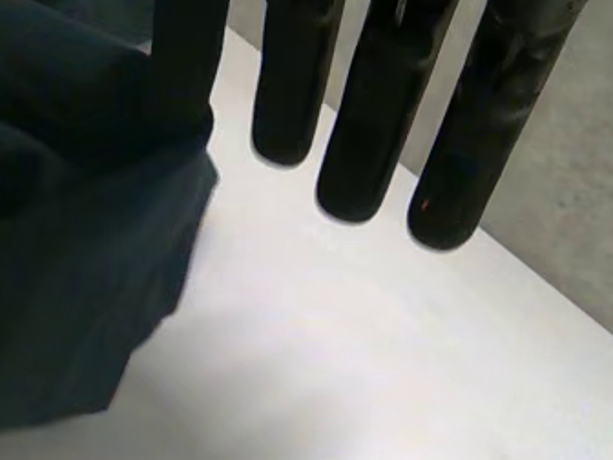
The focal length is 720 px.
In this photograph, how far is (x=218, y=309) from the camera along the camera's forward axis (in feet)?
0.908

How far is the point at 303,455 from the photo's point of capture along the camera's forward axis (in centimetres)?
23.5

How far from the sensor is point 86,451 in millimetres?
181

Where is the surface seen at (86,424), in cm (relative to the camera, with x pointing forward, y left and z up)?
(18.9, 6.0, -5.3)

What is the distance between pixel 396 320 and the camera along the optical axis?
0.371 m

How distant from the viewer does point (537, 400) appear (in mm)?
394

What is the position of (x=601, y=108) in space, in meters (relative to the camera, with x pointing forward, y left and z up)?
(0.623, -0.229, 0.094)

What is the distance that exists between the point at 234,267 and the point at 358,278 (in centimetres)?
9.4

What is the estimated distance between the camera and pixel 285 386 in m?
0.261

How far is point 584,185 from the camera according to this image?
2.070ft

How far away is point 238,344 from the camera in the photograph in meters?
0.266

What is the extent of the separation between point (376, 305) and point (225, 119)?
6.91 inches

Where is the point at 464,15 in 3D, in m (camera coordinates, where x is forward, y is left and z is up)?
(0.662, -0.131, 0.181)

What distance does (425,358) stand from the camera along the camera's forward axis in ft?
1.160
